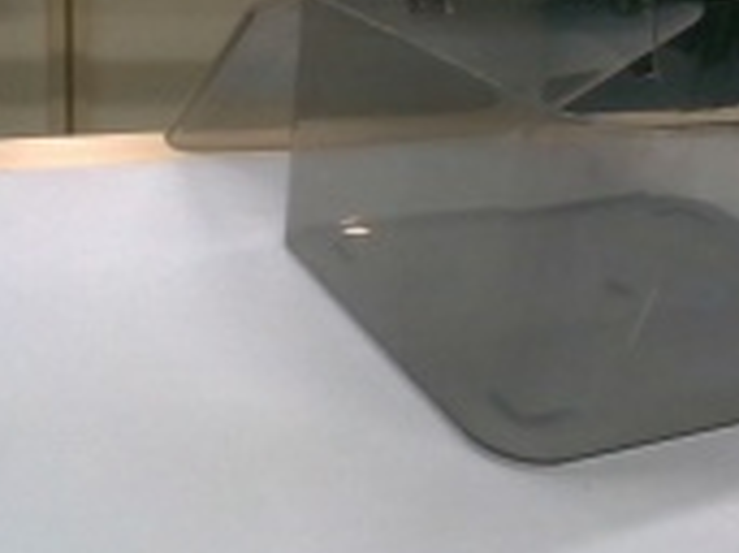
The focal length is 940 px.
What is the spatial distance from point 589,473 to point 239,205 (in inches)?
7.62

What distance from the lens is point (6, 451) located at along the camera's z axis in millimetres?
236

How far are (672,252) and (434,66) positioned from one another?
80 mm

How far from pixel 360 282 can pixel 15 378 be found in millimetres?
115

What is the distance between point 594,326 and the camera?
0.816ft

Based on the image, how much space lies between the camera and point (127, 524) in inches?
8.61

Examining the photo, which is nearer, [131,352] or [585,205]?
[585,205]

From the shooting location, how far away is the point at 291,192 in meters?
0.355

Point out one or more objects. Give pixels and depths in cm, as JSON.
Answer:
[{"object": "box", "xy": [659, 235], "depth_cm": 24.3}]

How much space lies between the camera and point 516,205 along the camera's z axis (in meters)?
0.240

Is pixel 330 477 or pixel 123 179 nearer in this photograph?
pixel 330 477

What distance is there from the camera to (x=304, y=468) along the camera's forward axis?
0.247 metres

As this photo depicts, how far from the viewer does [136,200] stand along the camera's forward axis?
0.387 meters

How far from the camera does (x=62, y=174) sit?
400 millimetres

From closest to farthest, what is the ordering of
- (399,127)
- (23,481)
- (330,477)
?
(23,481), (330,477), (399,127)

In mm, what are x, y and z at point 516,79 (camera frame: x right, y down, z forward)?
(61, -83, 407)

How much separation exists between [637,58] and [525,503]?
0.255m

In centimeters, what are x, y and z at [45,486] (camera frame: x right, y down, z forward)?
(-8.1, 5.2, 22.6)
